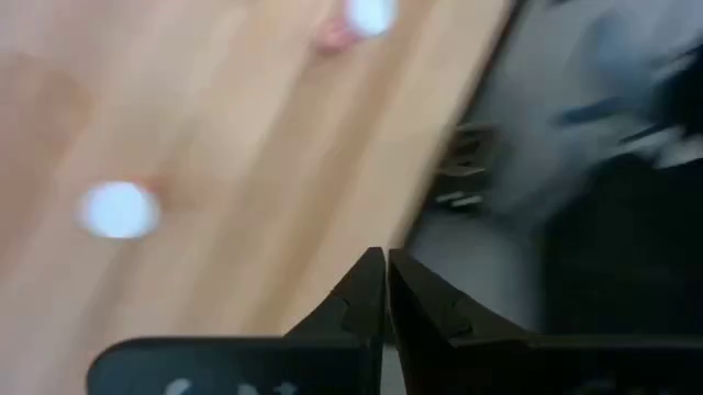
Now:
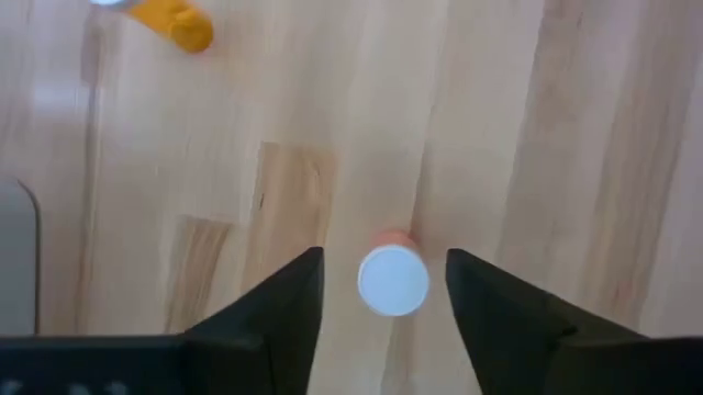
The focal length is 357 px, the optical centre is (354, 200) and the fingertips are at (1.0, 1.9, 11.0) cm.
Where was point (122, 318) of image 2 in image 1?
out of view
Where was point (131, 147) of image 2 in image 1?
out of view
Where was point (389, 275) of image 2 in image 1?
[123, 206]
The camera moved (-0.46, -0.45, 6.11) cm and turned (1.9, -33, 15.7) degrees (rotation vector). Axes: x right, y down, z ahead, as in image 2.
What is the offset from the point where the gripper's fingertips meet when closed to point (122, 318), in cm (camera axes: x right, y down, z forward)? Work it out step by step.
Same point in image 1: out of view, so can't triangulate
Estimated depth ≈ 21.4 cm
Right of the camera ≈ -14.1 cm
Down from the camera ≈ 7.2 cm
From the fingertips = (right, down, depth) - fingertips = (-14.1, 7.2, 21.4) - (1.0, 1.9, 11.0) = (-15.1, 5.3, 10.4) cm
Between the fingers? no
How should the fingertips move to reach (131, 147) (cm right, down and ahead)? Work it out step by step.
Same point in image 1: out of view, so can't triangulate
Estimated depth ≈ 20.4 cm
Right of the camera ≈ -12.9 cm
Down from the camera ≈ -3.1 cm
From the fingertips = (right, down, depth) - fingertips = (-12.9, -3.1, 20.4) - (1.0, 1.9, 11.0) = (-13.9, -5.0, 9.4) cm
Between the fingers? no
